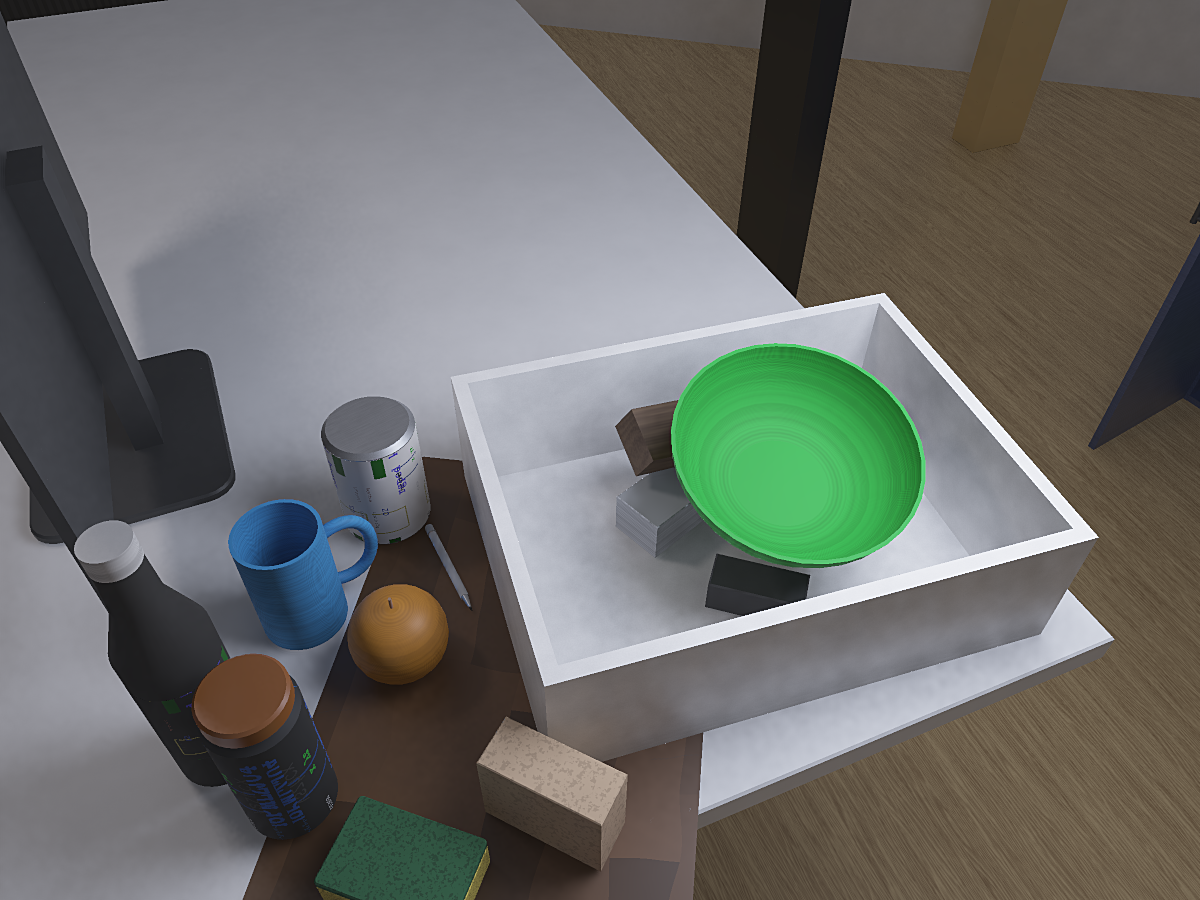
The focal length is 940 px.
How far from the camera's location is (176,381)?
936 mm

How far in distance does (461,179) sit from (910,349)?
2.199 ft

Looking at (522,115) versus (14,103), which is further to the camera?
(522,115)

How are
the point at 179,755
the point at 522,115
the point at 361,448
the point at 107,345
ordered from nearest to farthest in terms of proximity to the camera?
the point at 179,755 → the point at 361,448 → the point at 107,345 → the point at 522,115

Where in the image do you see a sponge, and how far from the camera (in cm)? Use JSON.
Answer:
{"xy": [401, 858], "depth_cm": 58.7}

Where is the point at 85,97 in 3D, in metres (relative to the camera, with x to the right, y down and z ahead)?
(-0.762, -0.522, 1.396)

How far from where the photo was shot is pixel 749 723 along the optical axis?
689 mm

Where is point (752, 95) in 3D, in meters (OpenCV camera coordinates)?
(0.491, -1.142, 3.037)

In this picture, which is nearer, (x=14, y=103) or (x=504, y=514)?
(x=504, y=514)

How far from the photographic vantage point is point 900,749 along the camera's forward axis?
1.45 meters

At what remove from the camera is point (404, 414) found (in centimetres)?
75.7

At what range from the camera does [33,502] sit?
0.82 m

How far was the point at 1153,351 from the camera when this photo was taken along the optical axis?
1.74 metres

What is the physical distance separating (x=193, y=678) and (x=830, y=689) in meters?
0.44

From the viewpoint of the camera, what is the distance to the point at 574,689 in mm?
587

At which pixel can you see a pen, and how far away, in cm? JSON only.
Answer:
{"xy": [448, 564], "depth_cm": 78.0}

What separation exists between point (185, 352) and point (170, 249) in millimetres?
220

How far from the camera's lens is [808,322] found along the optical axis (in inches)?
33.04

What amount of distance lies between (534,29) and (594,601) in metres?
1.17
